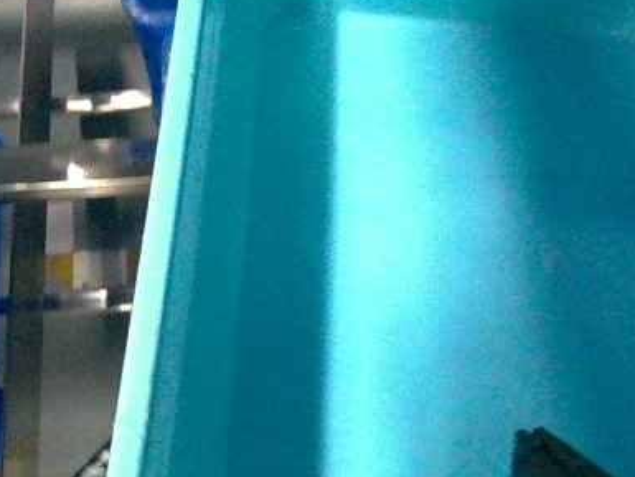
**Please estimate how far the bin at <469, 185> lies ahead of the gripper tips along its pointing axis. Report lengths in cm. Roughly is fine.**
12 centimetres.

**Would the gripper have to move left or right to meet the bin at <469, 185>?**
Right.

